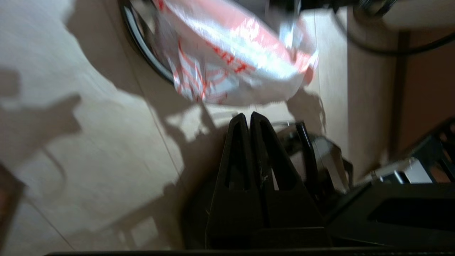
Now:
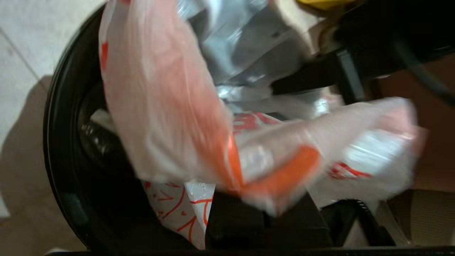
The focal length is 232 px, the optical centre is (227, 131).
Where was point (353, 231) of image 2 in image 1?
[297, 162]
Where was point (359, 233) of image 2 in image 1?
[302, 165]
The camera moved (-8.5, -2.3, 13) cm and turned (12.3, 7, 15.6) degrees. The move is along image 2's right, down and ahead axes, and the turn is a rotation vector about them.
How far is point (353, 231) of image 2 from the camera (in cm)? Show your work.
In image 1: (297, 162)
Lens distortion: small
Without the rotation = (297, 162) rotated by (-12.3, -7, -15.6) degrees = (282, 196)
Disparity in x = 282 - 353 = -71 px
Pixels from centre = 282 - 227 = 55 px
Depth = (focal length · move right - pixels from centre · move ahead) / disparity = (232 · (-8.5) - 55 · 13) / (-71) = (-1972 - 715) / (-71) = -2687 / (-71) = 37.8 cm
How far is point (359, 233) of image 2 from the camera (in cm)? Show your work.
In image 1: (302, 165)
Lens distortion: small
Without the rotation = (302, 165) rotated by (-12.3, -7, -15.6) degrees = (288, 197)
Disparity in x = 288 - 359 = -71 px
Pixels from centre = 288 - 227 = 61 px
Depth = (focal length · move right - pixels from centre · move ahead) / disparity = (232 · (-8.5) - 61 · 13) / (-71) = (-1972 - 793) / (-71) = -2765 / (-71) = 38.9 cm
